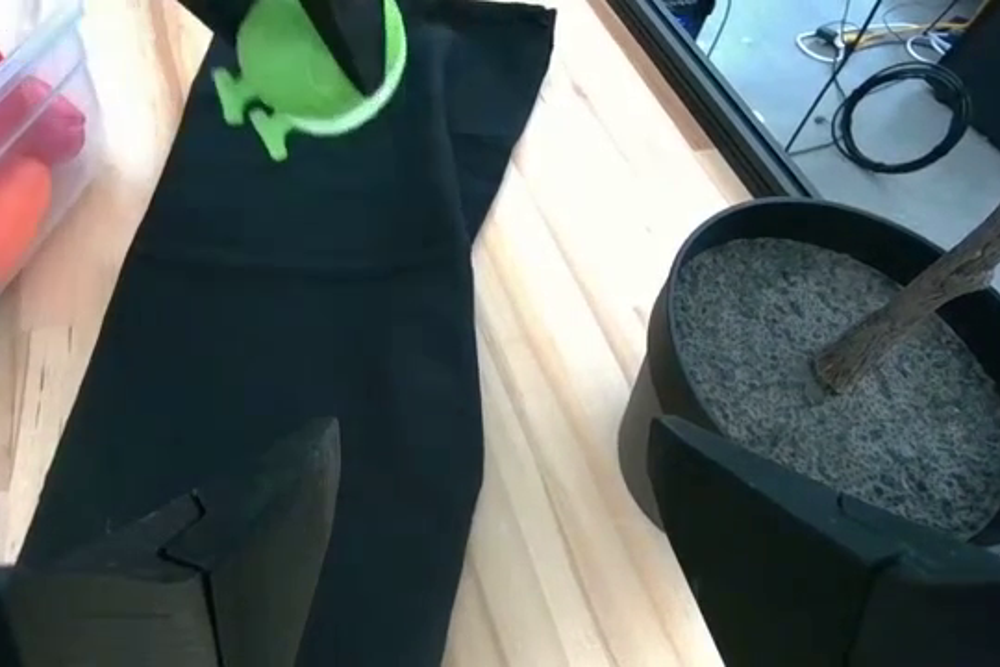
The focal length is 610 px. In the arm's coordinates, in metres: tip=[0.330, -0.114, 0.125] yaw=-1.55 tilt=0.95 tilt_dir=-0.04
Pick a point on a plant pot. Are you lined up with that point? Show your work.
Plant pot: pixel (828, 225)
Going straight down, the gripper lands at: (445, 590)
Error right in the picture ≈ 0.128 m
Error up in the picture ≈ 0.107 m
Picture right, in the arm's axes = (cos(yaw), sin(yaw)) = (cos(-1.55), sin(-1.55)) = (0.021, -1.000)
Picture up, in the arm's axes = (-sin(yaw), cos(yaw)) = (1.000, 0.021)
Move = error right × picture right + error up × picture up = 0.128 × (0.021, -1.000) + 0.107 × (1.000, 0.021) = (0.110, -0.126) m
Goal = tip + move = (0.330, -0.114) + (0.110, -0.126) = (0.440, -0.240) m
Distance to move = √(0.110² + (-0.126)²) = 0.167 m
Lined up (within 0.02 m)? 0.167 ≥ 0.02, so no
